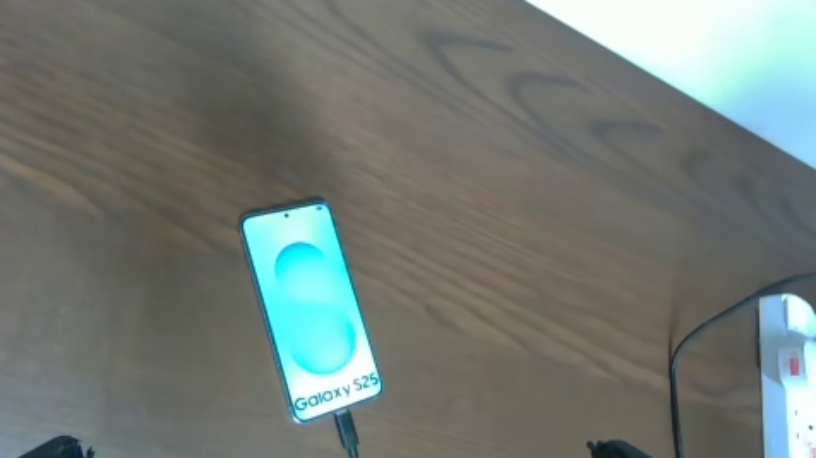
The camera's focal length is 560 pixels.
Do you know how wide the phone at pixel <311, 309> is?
6.8 cm
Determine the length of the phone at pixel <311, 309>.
14.6 cm
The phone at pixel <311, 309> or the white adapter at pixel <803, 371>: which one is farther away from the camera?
The white adapter
